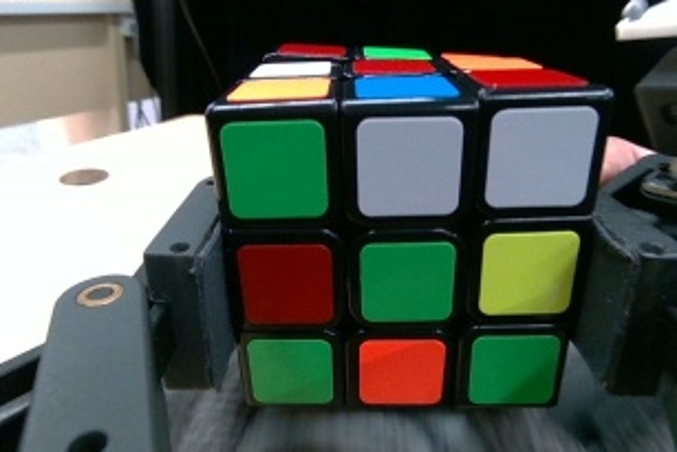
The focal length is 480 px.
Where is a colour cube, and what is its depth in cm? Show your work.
Pixel: (409, 157)
Edges: (223, 223), (587, 230)
Apparent size = √((587 - 223)² + (230 - 223)²) = 364 px
True size ≈ 6.1 cm
Depth = focal length · true size / apparent size = 480 · 6.1 / 364 = 8.0 cm
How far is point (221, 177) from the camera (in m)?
0.078
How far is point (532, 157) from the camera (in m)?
0.076
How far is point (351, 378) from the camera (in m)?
0.091
